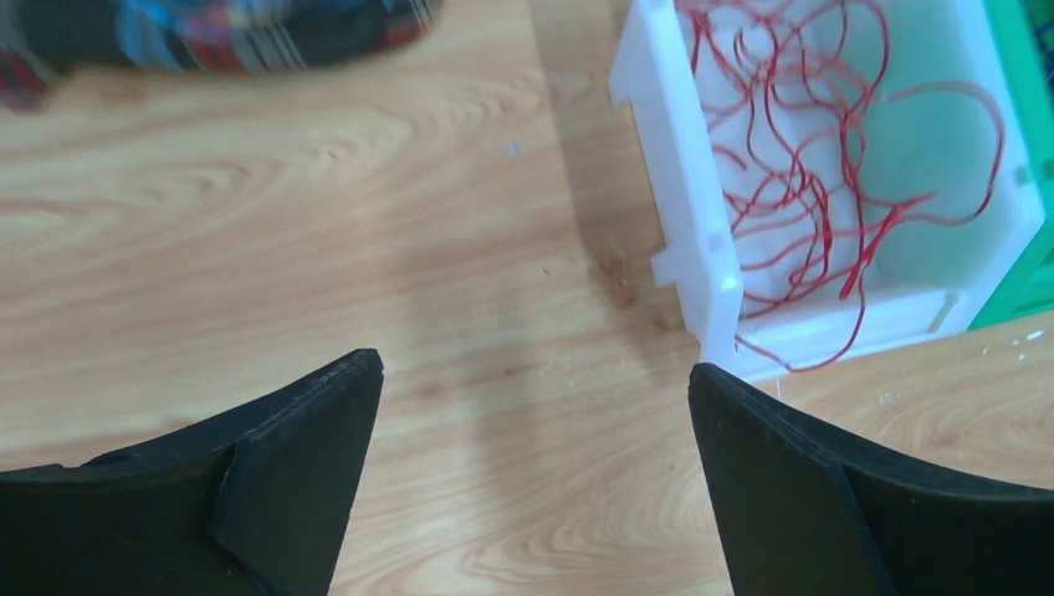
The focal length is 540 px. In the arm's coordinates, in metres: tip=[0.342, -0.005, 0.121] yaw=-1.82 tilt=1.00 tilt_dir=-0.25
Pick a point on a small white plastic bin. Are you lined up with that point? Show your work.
Small white plastic bin: at (939, 270)
Going straight down, the gripper lands at: (534, 370)
Offset right in the picture ≈ 0.167 m
Offset up in the picture ≈ 0.045 m
Picture right, in the arm's axes = (cos(yaw), sin(yaw)) = (cos(-1.82), sin(-1.82)) = (-0.247, -0.969)
Picture up, in the arm's axes = (-sin(yaw), cos(yaw)) = (0.969, -0.247)
Move = offset right × picture right + offset up × picture up = 0.167 × (-0.247, -0.969) + 0.045 × (0.969, -0.247) = (0.002, -0.173) m
Goal = tip + move = (0.342, -0.005) + (0.002, -0.173) = (0.344, -0.178) m
Distance to move = √(0.002² + (-0.173)²) = 0.173 m
Lined up (within 0.02 m)? 0.173 ≥ 0.02, so no
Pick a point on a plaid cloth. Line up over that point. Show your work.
Plaid cloth: at (218, 36)
Going straight down, the gripper lands at: (534, 370)
Offset right in the picture ≈ -0.128 m
Offset up in the picture ≈ 0.129 m
Picture right, in the arm's axes = (cos(yaw), sin(yaw)) = (cos(-1.82), sin(-1.82)) = (-0.247, -0.969)
Picture up, in the arm's axes = (-sin(yaw), cos(yaw)) = (0.969, -0.247)
Move = offset right × picture right + offset up × picture up = -0.128 × (-0.247, -0.969) + 0.129 × (0.969, -0.247) = (0.157, 0.092) m
Goal = tip + move = (0.342, -0.005) + (0.157, 0.092) = (0.499, 0.087) m
Distance to move = √(0.157² + 0.092²) = 0.182 m
Lined up already (within 0.02 m)? 0.182 ≥ 0.02, so no
